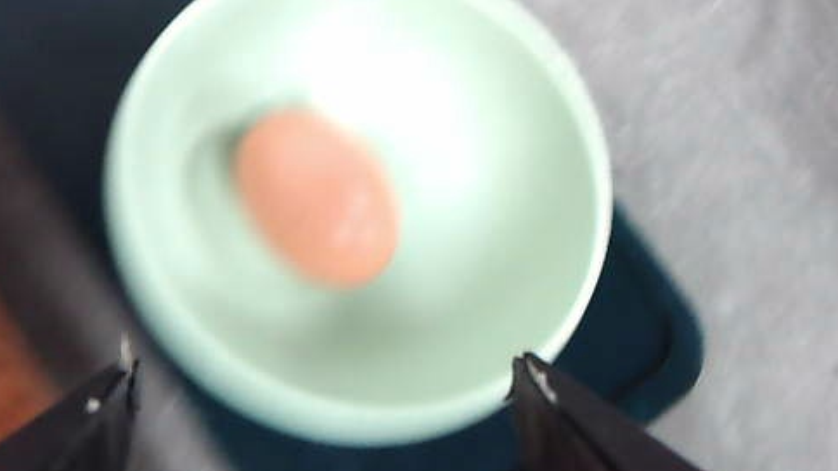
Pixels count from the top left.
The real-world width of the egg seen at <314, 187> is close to 6.5 cm.
